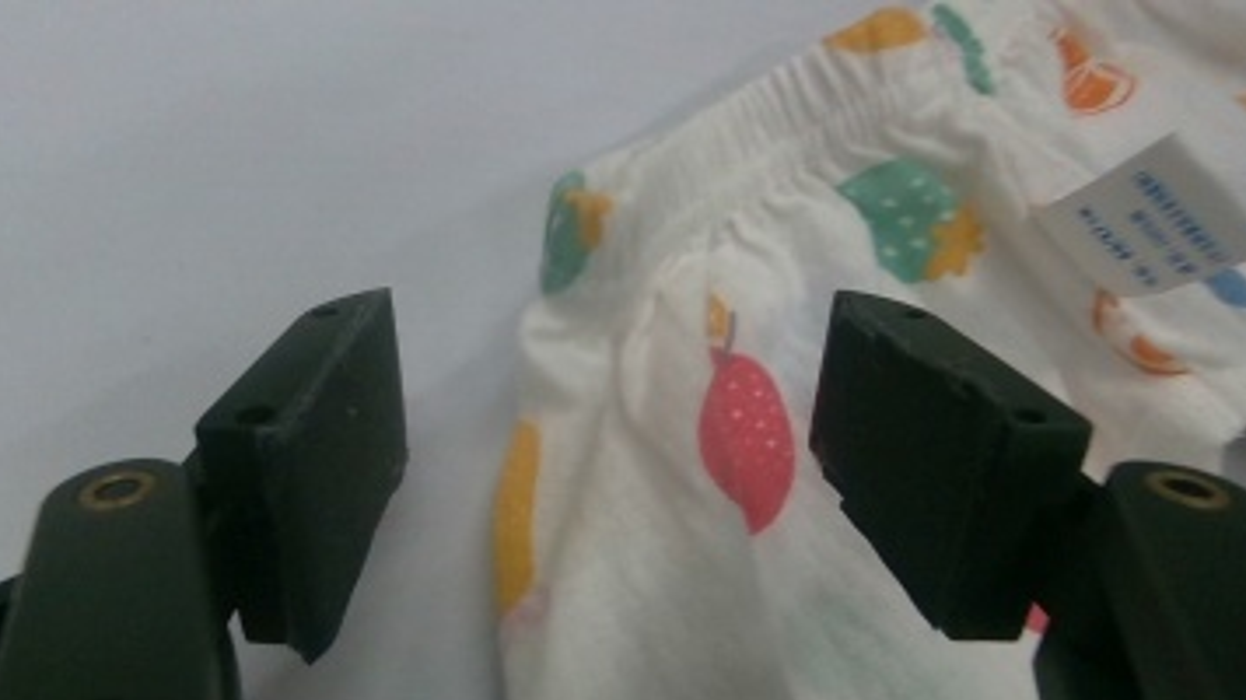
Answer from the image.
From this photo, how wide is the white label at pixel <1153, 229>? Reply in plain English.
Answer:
The span of the white label at pixel <1153, 229> from edge to edge is 0.9 in.
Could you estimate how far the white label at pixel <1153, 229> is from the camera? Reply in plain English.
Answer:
The estimated depth of the white label at pixel <1153, 229> from the camera is 4.4 in.
